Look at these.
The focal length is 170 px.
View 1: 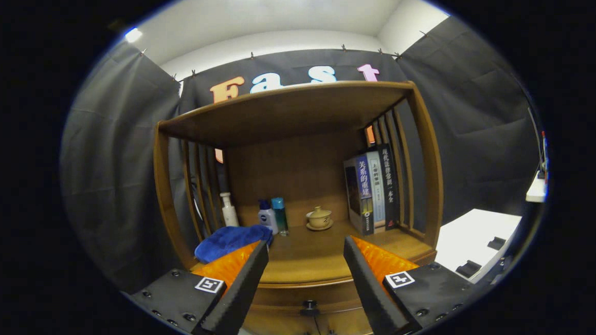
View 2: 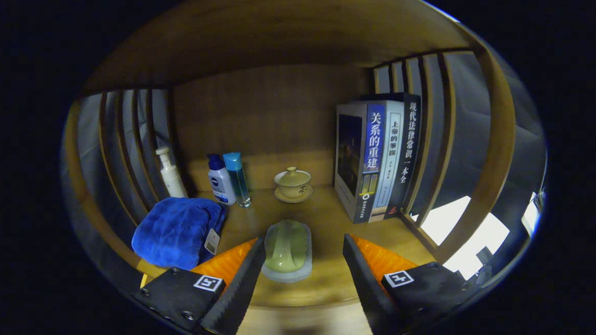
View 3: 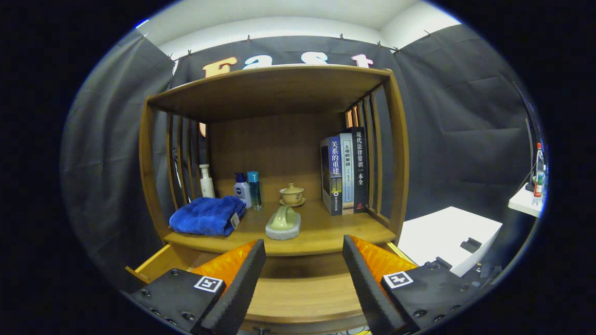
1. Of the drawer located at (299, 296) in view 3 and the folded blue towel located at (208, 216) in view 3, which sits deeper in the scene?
The folded blue towel
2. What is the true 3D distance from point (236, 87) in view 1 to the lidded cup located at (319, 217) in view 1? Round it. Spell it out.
One hundred sixteen centimetres
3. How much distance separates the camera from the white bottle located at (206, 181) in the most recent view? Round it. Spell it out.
Fifty-three centimetres
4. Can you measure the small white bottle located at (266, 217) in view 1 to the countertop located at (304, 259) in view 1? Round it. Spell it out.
Twenty-four centimetres
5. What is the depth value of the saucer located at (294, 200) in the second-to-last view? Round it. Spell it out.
Thirty-eight centimetres
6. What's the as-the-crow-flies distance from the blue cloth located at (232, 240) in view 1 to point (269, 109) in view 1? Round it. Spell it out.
Thirty-seven centimetres
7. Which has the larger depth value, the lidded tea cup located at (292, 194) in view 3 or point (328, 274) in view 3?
The lidded tea cup located at (292, 194) in view 3
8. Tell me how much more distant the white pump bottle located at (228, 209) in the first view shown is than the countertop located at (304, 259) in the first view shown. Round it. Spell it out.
Seventeen centimetres
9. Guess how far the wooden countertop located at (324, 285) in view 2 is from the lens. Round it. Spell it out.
Eighteen centimetres
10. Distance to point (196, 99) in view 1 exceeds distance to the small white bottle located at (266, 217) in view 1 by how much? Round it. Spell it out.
Fifty-two centimetres
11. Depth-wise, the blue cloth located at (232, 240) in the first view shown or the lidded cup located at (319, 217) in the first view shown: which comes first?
The blue cloth
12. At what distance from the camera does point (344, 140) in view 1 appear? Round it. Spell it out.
Sixty-two centimetres
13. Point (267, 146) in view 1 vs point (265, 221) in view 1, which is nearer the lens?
Point (265, 221) in view 1
